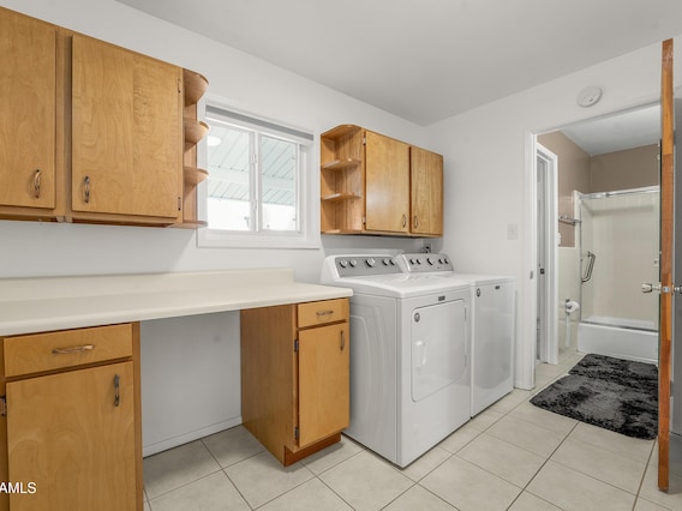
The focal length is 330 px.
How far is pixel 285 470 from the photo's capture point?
5.67 feet

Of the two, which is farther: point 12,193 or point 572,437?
point 572,437

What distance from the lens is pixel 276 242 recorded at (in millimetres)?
2356

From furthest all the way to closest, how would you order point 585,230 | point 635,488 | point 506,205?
point 585,230
point 506,205
point 635,488

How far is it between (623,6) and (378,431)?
2.73 meters

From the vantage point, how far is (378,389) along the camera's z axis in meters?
1.88

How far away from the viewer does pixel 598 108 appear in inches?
99.0

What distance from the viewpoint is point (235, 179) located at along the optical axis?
2.40 metres

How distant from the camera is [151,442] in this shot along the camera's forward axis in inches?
71.9

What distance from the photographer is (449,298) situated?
208 centimetres

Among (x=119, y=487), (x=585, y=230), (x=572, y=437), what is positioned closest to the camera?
(x=119, y=487)

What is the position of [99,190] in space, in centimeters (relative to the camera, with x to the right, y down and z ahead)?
(-107, -29, 140)

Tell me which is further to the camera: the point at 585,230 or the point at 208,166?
the point at 585,230

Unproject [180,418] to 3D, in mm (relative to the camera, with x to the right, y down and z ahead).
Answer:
(-969, 977, 1939)

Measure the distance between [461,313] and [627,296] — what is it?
3.65 meters

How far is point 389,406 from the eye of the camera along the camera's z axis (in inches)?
71.8

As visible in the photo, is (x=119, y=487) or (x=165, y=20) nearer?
(x=119, y=487)

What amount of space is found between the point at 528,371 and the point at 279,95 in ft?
9.75

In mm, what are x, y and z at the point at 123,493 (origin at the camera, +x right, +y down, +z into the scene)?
(-806, 878, 1178)

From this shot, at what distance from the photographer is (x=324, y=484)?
1.63 meters

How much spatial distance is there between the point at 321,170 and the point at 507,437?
222cm

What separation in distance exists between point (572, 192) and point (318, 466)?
4.38 m

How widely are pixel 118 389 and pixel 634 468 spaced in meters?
2.50
